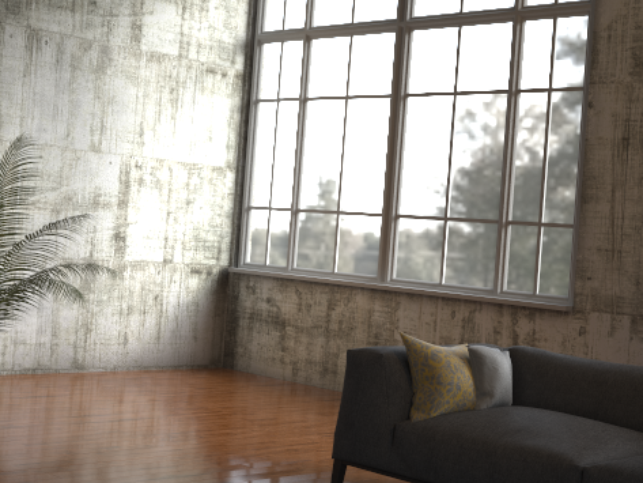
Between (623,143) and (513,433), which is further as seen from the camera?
(623,143)

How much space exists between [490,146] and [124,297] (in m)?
3.55

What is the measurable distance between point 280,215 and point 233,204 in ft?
1.95

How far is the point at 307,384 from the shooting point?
429 inches

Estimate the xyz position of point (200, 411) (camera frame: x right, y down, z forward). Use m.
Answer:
(-0.89, 1.25, 8.88)

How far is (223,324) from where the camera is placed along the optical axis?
11.7 meters

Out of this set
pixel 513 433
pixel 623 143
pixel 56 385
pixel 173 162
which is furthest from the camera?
pixel 173 162

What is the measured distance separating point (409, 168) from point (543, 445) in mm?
5184

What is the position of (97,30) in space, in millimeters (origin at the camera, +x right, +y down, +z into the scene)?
(-1961, -1842, 10432)

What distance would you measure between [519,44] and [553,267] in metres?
1.78

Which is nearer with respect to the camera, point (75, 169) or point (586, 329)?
point (586, 329)

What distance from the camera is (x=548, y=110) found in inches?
367

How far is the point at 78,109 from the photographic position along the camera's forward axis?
10.3 metres

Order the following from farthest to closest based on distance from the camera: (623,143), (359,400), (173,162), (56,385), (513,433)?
(173,162), (56,385), (623,143), (359,400), (513,433)

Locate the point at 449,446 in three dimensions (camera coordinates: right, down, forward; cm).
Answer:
(59, 94, 558)

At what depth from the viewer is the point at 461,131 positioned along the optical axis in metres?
9.91

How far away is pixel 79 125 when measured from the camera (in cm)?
1036

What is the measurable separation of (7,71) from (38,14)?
22.7 inches

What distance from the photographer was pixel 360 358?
5992 mm

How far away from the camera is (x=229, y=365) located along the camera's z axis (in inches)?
459

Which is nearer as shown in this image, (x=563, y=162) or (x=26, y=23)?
(x=563, y=162)

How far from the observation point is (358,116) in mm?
10711

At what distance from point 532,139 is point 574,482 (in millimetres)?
4739
